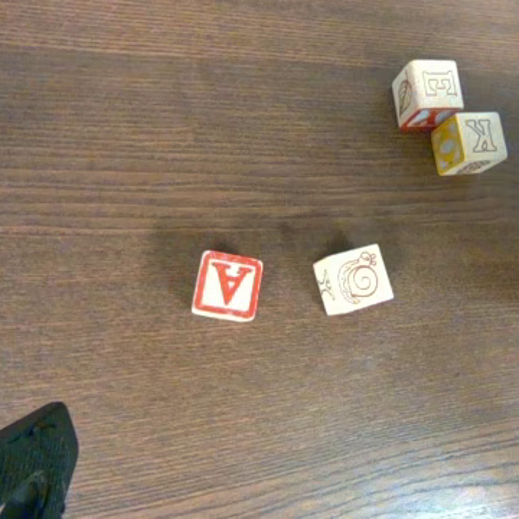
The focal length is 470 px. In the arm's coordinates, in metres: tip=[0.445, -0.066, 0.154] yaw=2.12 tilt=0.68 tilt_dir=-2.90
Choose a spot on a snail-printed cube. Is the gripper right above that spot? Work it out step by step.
Snail-printed cube: at (351, 273)
Going straight down, the gripper lands at: (233, 378)
Offset right in the picture: about 0.056 m
Offset up in the picture: about 0.055 m
Picture right, in the arm's axes = (cos(yaw), sin(yaw)) = (cos(2.12), sin(2.12)) = (-0.522, 0.853)
Picture up, in the arm's axes = (-sin(yaw), cos(yaw)) = (-0.853, -0.522)
Move = offset right * picture right + offset up * picture up = 0.056 * (-0.522, 0.853) + 0.055 * (-0.853, -0.522) = (-0.076, 0.019) m
Target = tip + move = (0.445, -0.066) + (-0.076, 0.019) = (0.369, -0.047) m
Distance to move = sqrt((-0.076)^2 + 0.019^2) = 0.078 m
Lined up (within 0.02 m)? 0.078 >= 0.02, so no
